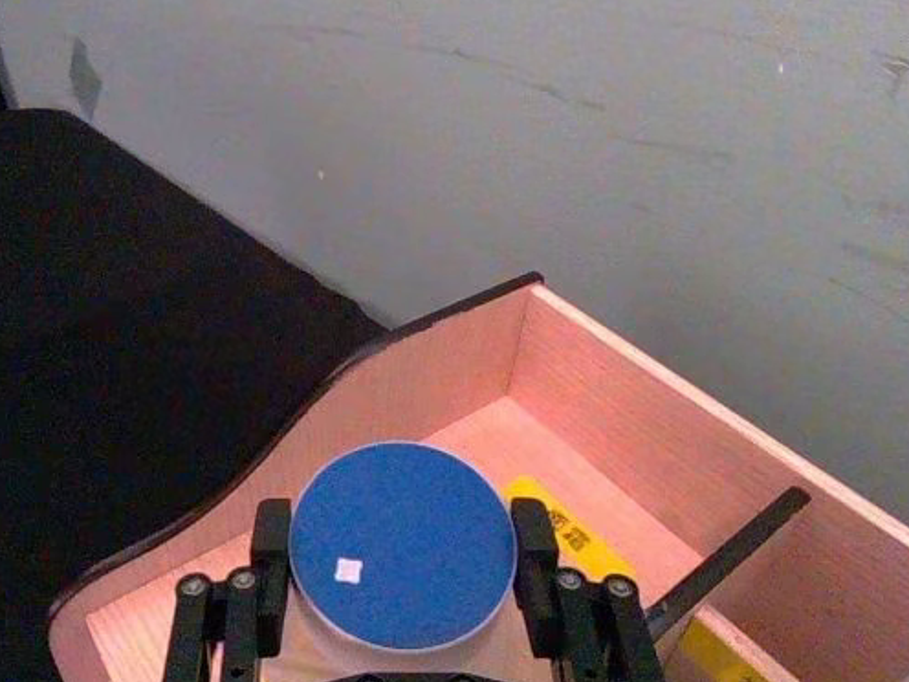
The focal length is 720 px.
Question: From this vantage point, how far off is the watermelon frost? Report lengths in mm.
Answer: Maybe 145 mm.

Question: What's the grasp width for the watermelon frost? Report lengths in mm.
Answer: It measures about 46 mm.

